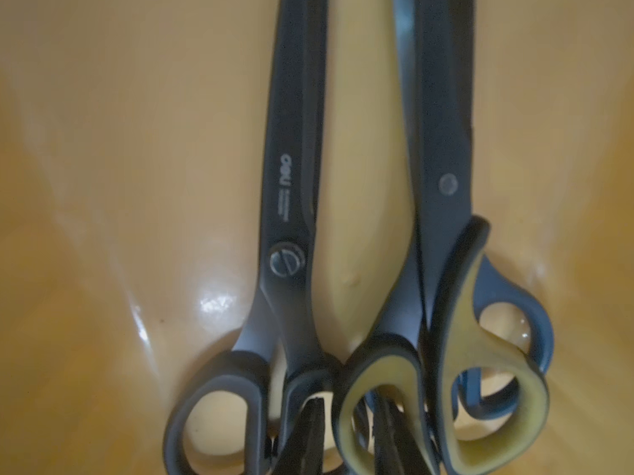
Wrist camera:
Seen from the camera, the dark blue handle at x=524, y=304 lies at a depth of 10 cm.
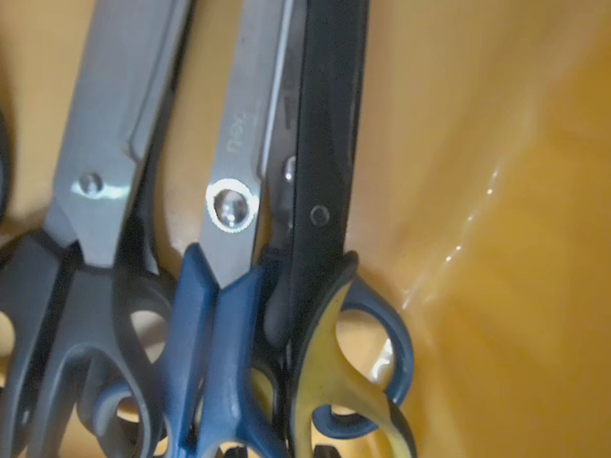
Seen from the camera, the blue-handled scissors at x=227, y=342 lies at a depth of 9 cm.
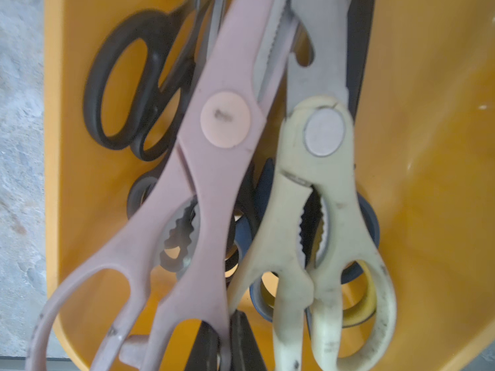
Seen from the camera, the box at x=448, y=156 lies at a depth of 11 cm.
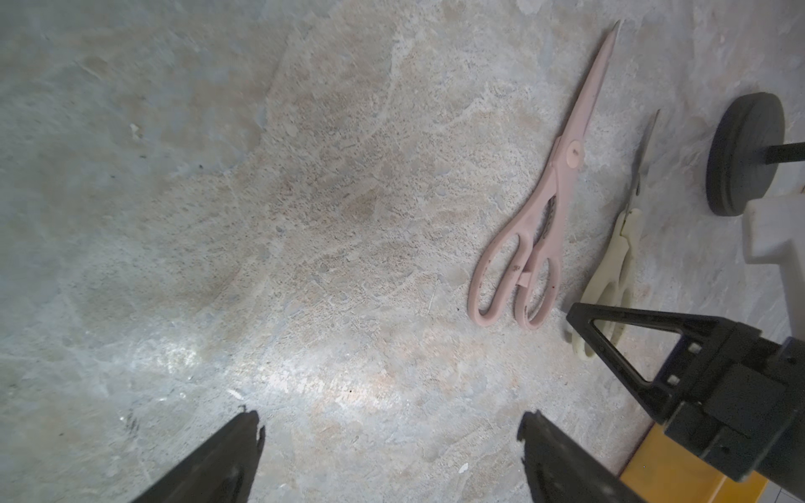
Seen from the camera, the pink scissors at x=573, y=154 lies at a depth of 19 cm.
